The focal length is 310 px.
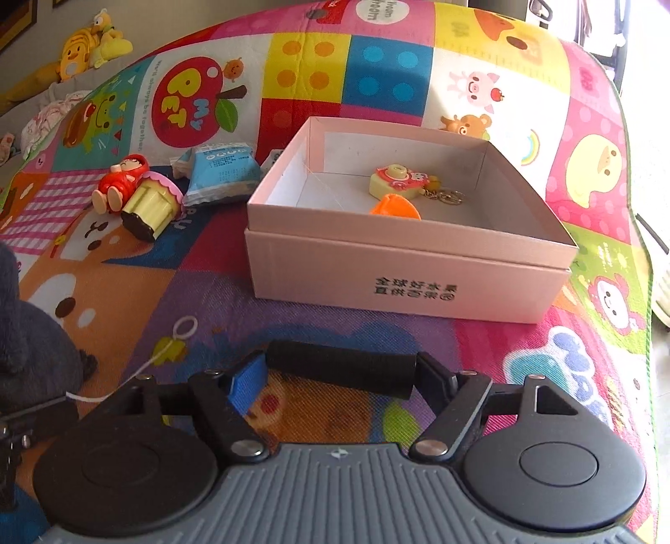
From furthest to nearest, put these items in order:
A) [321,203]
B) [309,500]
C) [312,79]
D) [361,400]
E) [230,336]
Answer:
[312,79], [321,203], [230,336], [361,400], [309,500]

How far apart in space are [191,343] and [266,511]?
14.9cm

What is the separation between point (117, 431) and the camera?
0.162ft

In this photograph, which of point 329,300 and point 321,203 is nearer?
point 329,300

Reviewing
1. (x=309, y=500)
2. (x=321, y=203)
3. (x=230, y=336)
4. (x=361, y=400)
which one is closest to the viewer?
(x=309, y=500)

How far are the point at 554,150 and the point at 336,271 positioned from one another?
38.0 cm

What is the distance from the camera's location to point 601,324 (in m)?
0.266

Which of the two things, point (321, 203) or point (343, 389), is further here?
point (321, 203)

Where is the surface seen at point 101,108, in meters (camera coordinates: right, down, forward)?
(-0.379, -0.277, 0.326)

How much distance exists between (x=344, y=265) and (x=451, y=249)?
0.058 m

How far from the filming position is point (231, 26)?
0.308m

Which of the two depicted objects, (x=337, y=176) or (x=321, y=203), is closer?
(x=321, y=203)

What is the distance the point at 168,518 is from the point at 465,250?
0.538ft

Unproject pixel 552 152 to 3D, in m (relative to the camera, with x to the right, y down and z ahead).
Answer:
(0.295, -0.179, 0.331)

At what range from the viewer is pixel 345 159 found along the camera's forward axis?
12.59 inches

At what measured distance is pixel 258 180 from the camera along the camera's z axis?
271mm

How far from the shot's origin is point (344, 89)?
1.052 feet

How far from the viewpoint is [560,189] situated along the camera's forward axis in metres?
0.357

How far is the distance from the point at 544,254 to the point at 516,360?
0.226ft

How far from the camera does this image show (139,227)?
0.220 m

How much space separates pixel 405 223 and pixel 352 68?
10.82 inches

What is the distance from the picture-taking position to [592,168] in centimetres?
32.9

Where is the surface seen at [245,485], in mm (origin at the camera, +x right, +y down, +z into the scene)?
(-17, 37, 46)
